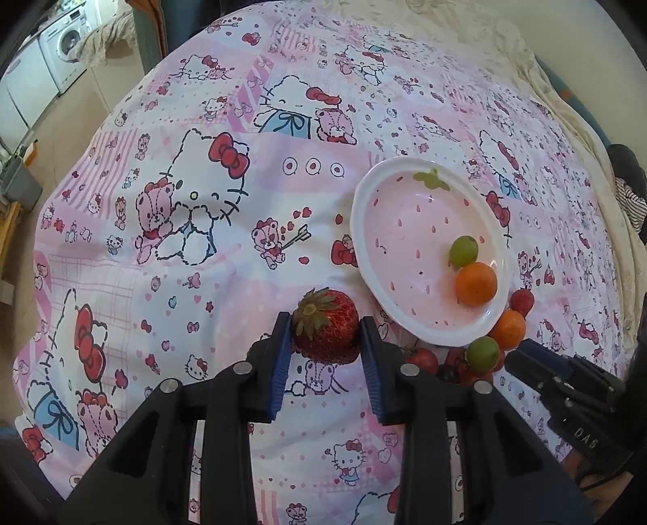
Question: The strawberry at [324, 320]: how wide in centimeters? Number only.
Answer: 2.9

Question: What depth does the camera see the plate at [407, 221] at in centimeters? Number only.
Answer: 24.6

